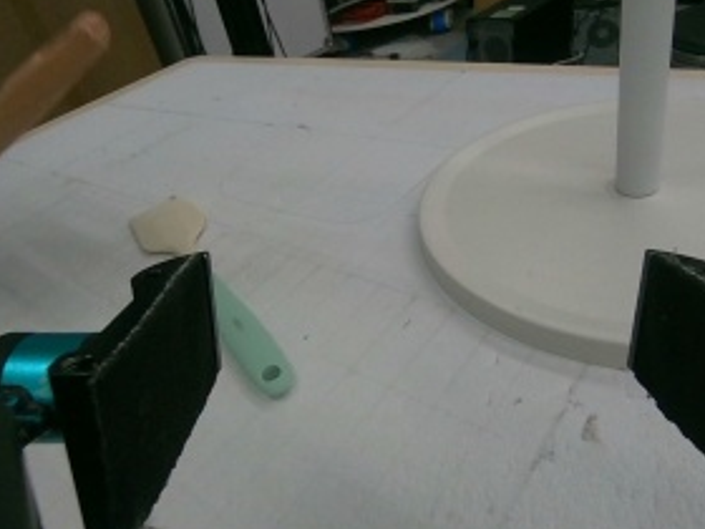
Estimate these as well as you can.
The spot at pixel <348, 51> is at a depth of two hundred seventy-five centimetres.
Taking the spot at pixel <454, 500> as the reference, the spot at pixel <567, 212> is farther away by eight centimetres.
From the lens, the spot at pixel <227, 515> is about eighteen centimetres away.
Along the camera's viewing axis, the spot at pixel <263, 447> is twenty centimetres out.
The spot at pixel <497, 394> lies at roughly nineteen centimetres from the camera.
The 3D distance between the spot at pixel <44, 353> and the spot at pixel <263, 447> comes to fourteen centimetres.
